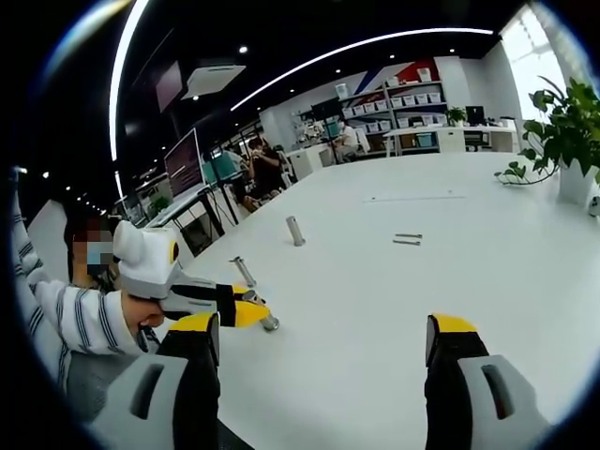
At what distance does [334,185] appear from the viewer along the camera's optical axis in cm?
78.1

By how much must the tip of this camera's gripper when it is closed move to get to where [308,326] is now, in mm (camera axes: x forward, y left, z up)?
(112, 10, -65)

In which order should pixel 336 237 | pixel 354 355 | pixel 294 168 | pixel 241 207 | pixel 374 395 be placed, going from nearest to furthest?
pixel 374 395 < pixel 354 355 < pixel 336 237 < pixel 241 207 < pixel 294 168

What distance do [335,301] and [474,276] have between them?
0.678 feet

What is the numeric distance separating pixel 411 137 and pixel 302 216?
4.730m

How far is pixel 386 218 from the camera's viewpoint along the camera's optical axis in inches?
16.66

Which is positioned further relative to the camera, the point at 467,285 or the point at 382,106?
the point at 382,106

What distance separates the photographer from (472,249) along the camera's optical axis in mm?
245

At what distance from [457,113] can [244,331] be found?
3.432m

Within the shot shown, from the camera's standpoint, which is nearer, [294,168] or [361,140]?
[294,168]

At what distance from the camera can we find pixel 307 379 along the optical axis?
6.67 inches

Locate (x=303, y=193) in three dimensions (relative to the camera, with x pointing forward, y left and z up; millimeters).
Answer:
(802, 41, 146)

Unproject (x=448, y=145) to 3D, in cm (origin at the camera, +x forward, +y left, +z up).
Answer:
(203.5, -180.9, 112.1)

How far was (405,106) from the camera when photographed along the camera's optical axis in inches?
145.86

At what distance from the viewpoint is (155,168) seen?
4.089 m

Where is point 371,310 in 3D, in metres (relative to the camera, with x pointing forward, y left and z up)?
(0.230, -0.074, -0.103)

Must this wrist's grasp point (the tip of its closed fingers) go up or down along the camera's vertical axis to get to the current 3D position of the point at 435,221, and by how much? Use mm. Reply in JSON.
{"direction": "up", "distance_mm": 77}

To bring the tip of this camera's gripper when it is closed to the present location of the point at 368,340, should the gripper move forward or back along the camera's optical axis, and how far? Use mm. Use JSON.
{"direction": "forward", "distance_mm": 67}

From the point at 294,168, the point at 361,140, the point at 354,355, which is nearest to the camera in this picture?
the point at 354,355

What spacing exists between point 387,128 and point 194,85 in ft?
14.383

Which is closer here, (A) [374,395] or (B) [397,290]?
(A) [374,395]

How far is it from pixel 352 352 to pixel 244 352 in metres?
0.144

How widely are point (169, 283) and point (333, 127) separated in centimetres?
409.4

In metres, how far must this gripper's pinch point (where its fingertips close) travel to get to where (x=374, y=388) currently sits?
0.108

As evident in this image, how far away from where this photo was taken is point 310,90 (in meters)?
4.788

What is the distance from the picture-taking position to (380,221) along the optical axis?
0.419m

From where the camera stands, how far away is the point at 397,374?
0.144m
